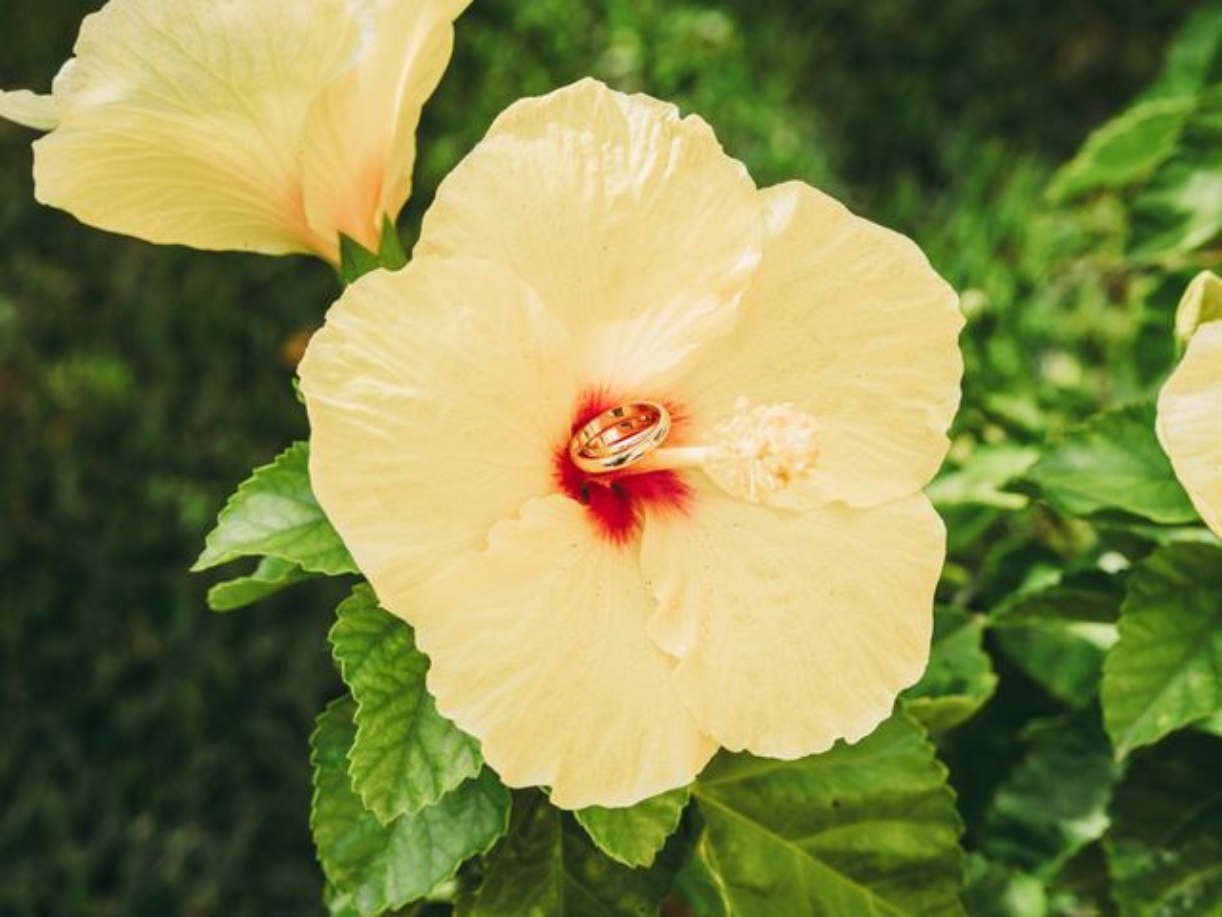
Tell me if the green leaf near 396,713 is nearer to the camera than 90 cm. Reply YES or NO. YES.
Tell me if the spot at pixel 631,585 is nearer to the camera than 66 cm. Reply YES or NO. YES.
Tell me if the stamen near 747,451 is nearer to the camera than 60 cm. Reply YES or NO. YES.
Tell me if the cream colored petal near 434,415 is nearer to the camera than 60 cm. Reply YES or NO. YES.
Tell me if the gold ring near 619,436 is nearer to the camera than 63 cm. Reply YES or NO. YES.
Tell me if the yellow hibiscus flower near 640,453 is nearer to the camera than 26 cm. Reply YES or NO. NO.
